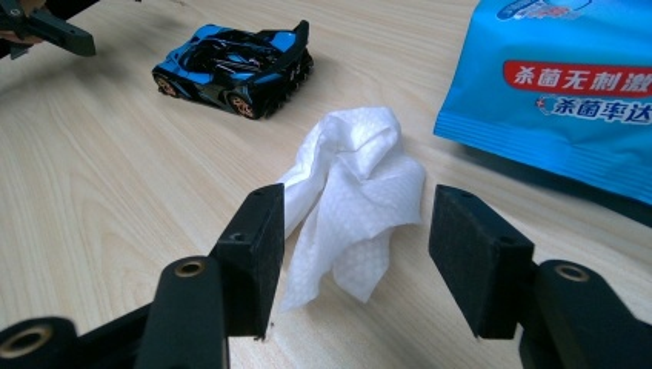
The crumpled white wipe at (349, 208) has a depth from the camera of 5.2 in.
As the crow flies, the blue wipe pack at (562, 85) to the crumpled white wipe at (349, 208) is 3.5 in.
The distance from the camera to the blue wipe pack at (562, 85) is 4.7 in.
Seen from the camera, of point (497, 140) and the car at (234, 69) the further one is the car at (234, 69).
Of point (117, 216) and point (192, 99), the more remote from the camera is point (192, 99).
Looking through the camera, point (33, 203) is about 9.4 in away.
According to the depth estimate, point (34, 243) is 8.4 in from the camera.
